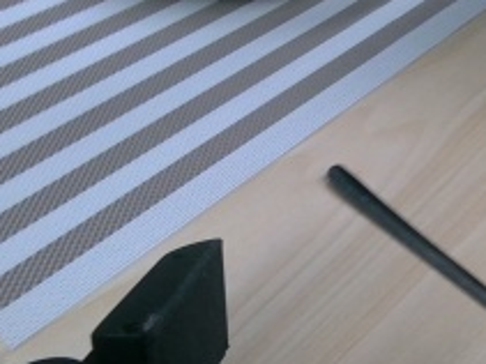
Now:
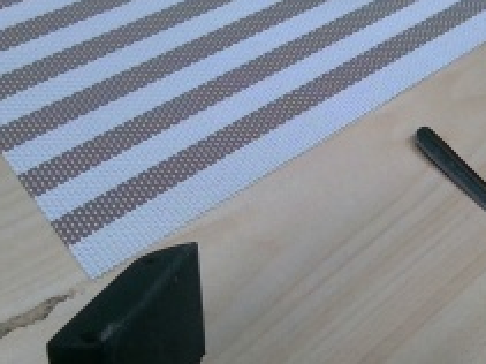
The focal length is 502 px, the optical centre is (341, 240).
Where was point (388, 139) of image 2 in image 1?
[301, 179]
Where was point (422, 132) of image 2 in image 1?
[334, 170]
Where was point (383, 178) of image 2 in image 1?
[298, 219]
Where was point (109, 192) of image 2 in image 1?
[27, 260]
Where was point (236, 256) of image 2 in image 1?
hidden
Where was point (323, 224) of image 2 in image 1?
[239, 271]
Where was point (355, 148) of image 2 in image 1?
[271, 192]
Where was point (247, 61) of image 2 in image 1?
[163, 114]
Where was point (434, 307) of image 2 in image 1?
[349, 343]
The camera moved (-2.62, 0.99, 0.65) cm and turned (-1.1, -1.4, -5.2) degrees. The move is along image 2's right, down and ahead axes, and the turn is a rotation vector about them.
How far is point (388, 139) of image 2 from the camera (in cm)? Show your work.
Match in image 1: (301, 179)
Lens distortion: small
Corrected for the turn = (301, 179) rotated by (1.1, 1.4, 5.2) degrees = (319, 166)
Parallax in x = 319 - 388 = -69 px
Pixels from centre = 319 - 341 = -22 px
Depth = (focal length × move right - pixels from centre × move ahead) / parallax = (502 × (-2.62) - (-22) × 0.65) / (-69) = (-1315.24 - (-14.3)) / (-69) = -1300.94 / (-69) = 18.9 cm
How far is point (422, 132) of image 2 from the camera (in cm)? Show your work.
Match in image 1: (334, 170)
Lens distortion: small
Corrected for the turn = (334, 170) rotated by (1.1, 1.4, 5.2) degrees = (353, 160)
Parallax in x = 353 - 422 = -69 px
Pixels from centre = 353 - 341 = 12 px
Depth = (focal length × move right - pixels from centre × move ahead) / parallax = (502 × (-2.62) - 12 × 0.65) / (-69) = (-1315.24 - 7.8) / (-69) = -1323.04 / (-69) = 19.2 cm
